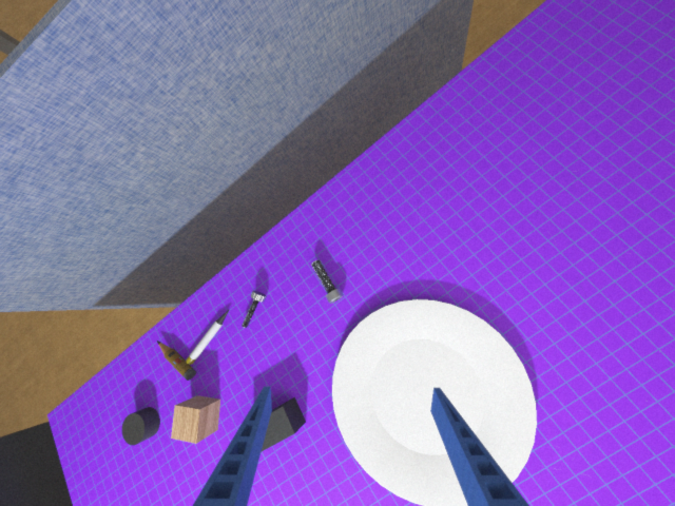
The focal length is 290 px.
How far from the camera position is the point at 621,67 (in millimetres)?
378

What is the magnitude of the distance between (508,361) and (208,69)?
616 mm

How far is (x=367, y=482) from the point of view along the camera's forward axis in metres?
0.385

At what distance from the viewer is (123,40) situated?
380 mm

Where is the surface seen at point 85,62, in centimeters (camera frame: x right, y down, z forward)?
(-33.0, -25.0, 37.6)

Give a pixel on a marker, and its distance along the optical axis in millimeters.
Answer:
(206, 339), 475 millimeters

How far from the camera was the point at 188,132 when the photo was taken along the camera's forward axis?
1.759 ft

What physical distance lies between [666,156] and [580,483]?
0.401 meters

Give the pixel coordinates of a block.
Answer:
(283, 423)

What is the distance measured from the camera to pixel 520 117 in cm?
40.4

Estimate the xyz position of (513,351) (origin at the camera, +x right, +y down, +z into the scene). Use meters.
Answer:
(0.214, 0.120, 0.349)

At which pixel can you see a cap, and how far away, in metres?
[140,426], 0.463 metres

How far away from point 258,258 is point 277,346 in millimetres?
147

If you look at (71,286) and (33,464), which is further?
(71,286)

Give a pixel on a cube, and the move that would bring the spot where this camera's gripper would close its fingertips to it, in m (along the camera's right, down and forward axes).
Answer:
(195, 419), offset (-0.215, 0.173, 0.281)

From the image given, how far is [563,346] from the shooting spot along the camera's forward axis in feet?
1.143

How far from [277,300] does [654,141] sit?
54.6 centimetres

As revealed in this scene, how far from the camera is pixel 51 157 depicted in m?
0.439

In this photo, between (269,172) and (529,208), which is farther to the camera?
(269,172)

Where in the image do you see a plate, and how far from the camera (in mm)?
[400, 390], 388 mm

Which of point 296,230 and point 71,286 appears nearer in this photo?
point 296,230

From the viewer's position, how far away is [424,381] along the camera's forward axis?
381mm

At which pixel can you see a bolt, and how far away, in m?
[327, 283], 0.426 m
